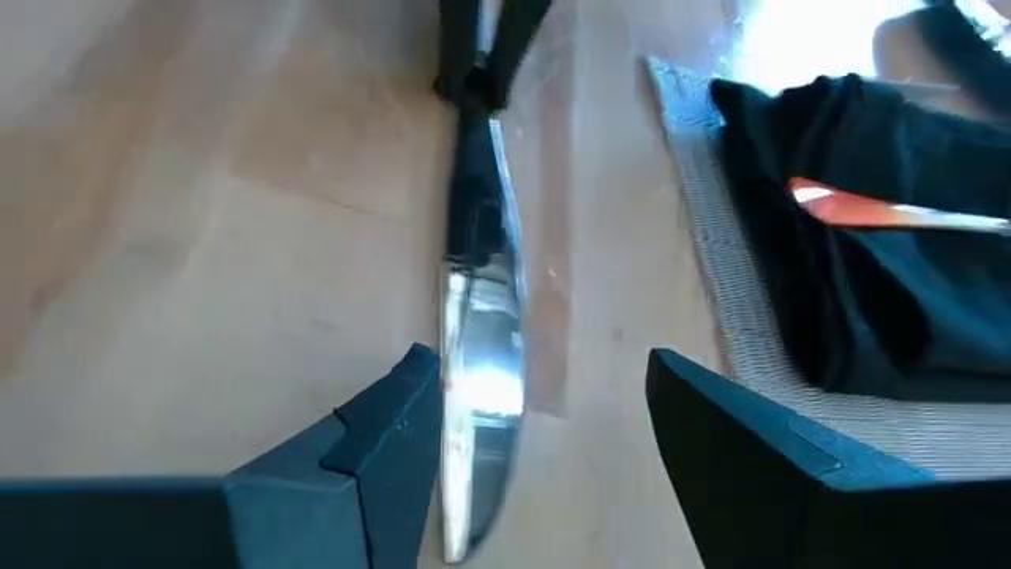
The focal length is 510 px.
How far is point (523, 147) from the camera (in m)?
0.147
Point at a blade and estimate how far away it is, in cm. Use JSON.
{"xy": [482, 285], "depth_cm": 12.1}
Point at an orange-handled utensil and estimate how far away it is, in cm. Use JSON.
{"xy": [847, 211], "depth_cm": 17.0}
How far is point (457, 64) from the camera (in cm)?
14.5
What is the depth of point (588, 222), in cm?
14.2
